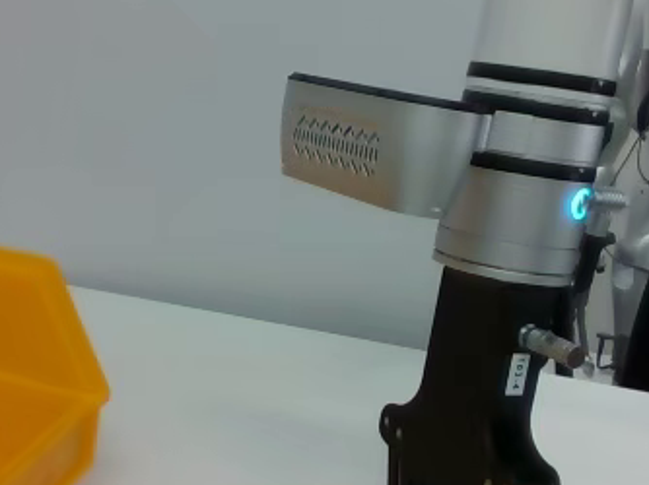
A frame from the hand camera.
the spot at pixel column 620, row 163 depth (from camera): 78in
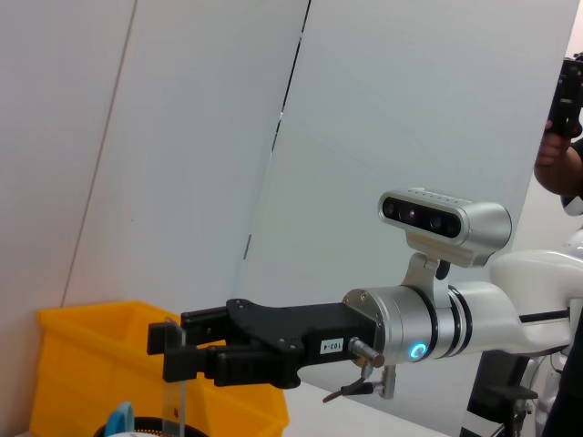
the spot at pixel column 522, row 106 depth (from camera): 32in
